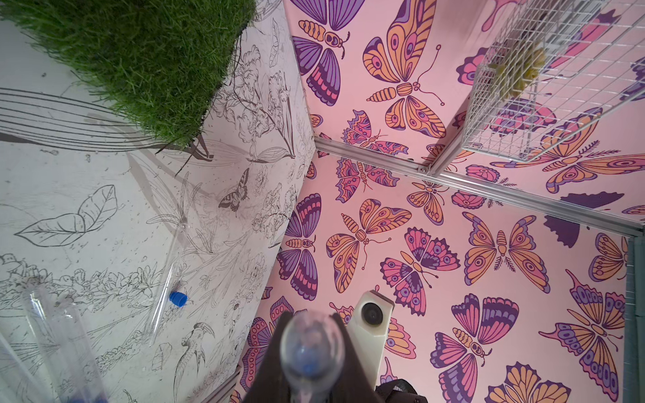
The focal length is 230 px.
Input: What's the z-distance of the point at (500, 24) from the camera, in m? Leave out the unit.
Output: 0.349
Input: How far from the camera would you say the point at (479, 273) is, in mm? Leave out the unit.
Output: 652
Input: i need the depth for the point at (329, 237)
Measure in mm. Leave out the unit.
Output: 748
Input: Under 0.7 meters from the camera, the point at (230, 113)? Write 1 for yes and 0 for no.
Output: 1
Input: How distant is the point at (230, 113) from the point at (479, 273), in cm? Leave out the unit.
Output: 75.5
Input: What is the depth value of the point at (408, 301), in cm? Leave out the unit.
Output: 66.1
